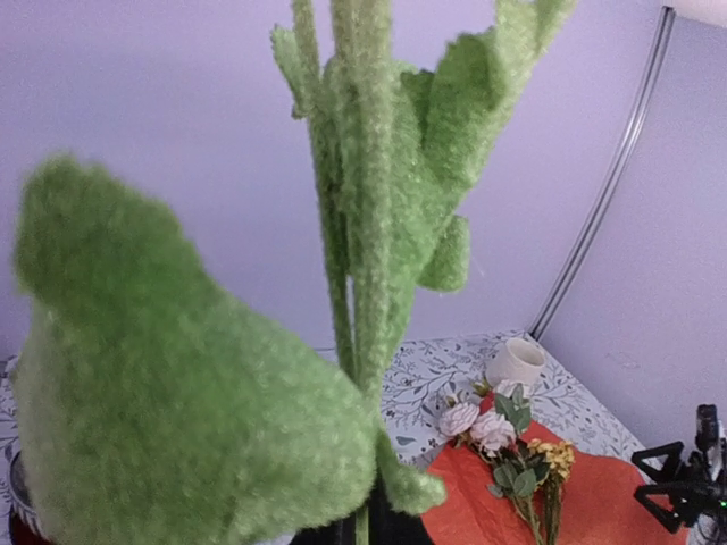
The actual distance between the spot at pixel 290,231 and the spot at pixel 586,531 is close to 63 cm.
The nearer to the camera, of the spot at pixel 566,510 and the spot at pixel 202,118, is the spot at pixel 202,118.
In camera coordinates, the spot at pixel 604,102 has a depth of 66 cm.
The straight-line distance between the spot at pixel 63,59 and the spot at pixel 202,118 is 18 cm.
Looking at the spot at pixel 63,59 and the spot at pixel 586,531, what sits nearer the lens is the spot at pixel 63,59.
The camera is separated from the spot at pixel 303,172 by 48 cm.
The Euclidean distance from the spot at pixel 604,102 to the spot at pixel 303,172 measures 66 cm.
